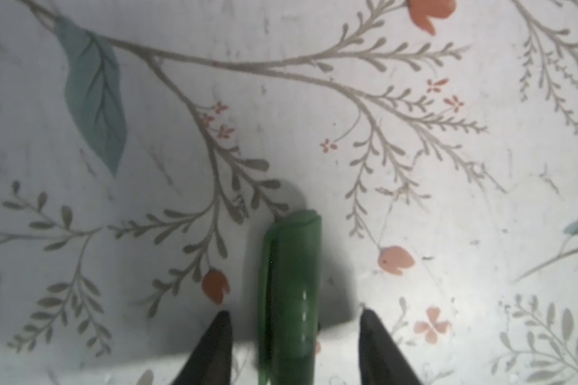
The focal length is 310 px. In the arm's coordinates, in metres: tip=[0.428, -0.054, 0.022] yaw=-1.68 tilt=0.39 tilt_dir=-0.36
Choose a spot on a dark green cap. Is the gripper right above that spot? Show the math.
Dark green cap: at (289, 281)
Going straight down, the gripper lands at: (293, 326)
Gap right in the image ≈ -0.002 m
Gap up in the image ≈ 0.017 m
Image right, in the arm's axes = (cos(yaw), sin(yaw)) = (cos(-1.68), sin(-1.68)) = (-0.109, -0.994)
Image up, in the arm's axes = (-sin(yaw), cos(yaw)) = (0.994, -0.109)
Move = gap right × image right + gap up × image up = -0.002 × (-0.109, -0.994) + 0.017 × (0.994, -0.109) = (0.017, 0.000) m
Target = tip + move = (0.428, -0.054) + (0.017, 0.000) = (0.445, -0.054) m
Distance to move = √(0.017² + 0.000²) = 0.017 m
Lined up (within 0.02 m)? 0.017 < 0.02, so yes
